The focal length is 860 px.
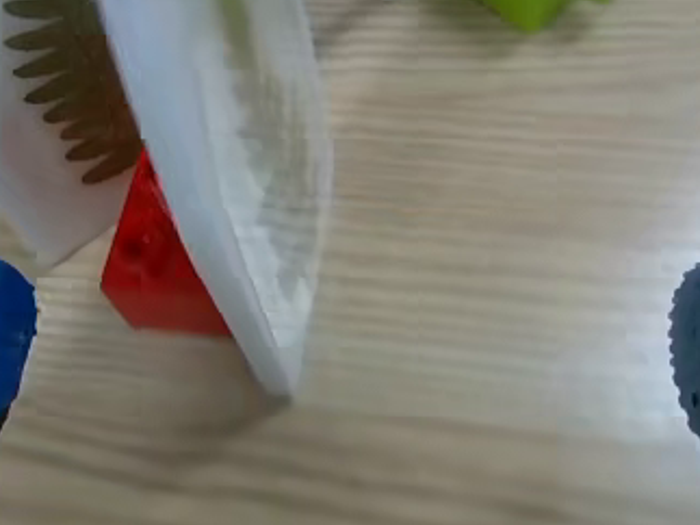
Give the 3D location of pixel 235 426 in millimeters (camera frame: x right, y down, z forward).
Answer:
(-23, 32, 168)

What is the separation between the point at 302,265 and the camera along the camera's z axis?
0.562 ft

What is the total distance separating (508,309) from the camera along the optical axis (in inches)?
6.93

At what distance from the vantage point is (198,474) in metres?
0.164

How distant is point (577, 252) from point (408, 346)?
41mm

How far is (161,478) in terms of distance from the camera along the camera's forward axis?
0.164 m

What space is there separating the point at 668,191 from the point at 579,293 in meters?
0.032

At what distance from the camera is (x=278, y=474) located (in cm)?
16.3

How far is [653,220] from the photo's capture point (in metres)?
0.184

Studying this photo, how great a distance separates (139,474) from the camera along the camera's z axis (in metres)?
0.165

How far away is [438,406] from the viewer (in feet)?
0.550

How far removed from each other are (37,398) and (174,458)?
0.033 meters

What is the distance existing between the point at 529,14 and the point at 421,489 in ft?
0.367

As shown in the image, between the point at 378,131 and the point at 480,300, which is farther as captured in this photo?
the point at 378,131

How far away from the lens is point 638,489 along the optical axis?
0.523ft

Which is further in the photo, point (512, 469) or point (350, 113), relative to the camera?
point (350, 113)

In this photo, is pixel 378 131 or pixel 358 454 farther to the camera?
pixel 378 131

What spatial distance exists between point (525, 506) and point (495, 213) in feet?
0.202

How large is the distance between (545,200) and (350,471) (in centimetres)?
7.2

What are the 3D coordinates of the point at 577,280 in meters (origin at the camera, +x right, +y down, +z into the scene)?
(0.046, 0.004, 0.178)

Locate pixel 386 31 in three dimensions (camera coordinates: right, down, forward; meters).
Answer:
(0.009, -0.057, 0.211)
